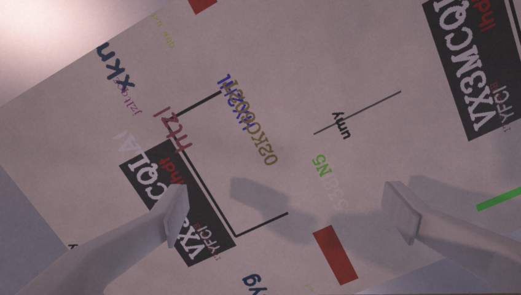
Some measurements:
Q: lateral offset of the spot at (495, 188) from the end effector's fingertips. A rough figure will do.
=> Right: 5 inches.
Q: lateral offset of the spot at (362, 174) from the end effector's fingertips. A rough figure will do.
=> Right: 2 inches.
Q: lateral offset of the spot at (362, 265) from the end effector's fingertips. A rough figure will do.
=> Right: 2 inches.
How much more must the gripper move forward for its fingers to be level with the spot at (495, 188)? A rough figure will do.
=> 1 inch.
